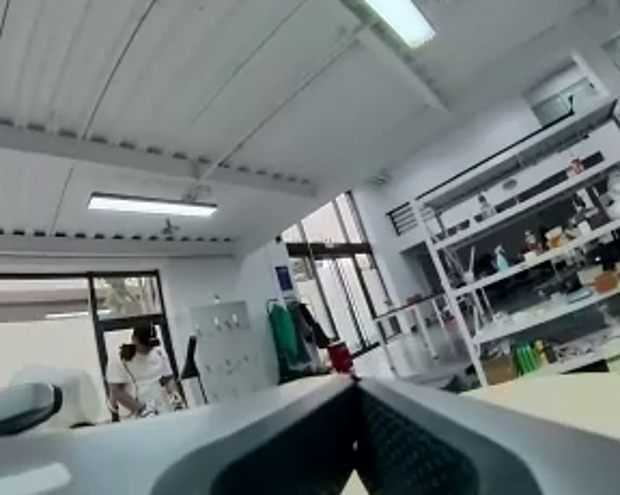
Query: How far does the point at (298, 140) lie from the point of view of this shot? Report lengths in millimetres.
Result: The point at (298, 140) sits about 2969 mm away.
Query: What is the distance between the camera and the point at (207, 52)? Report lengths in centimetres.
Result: 178.2 cm from the camera.
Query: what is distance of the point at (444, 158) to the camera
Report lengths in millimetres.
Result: 4887 mm.
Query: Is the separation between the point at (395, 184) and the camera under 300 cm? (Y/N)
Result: N
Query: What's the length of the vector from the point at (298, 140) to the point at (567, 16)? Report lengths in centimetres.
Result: About 278.5 cm.
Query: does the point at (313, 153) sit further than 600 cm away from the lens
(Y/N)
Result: N
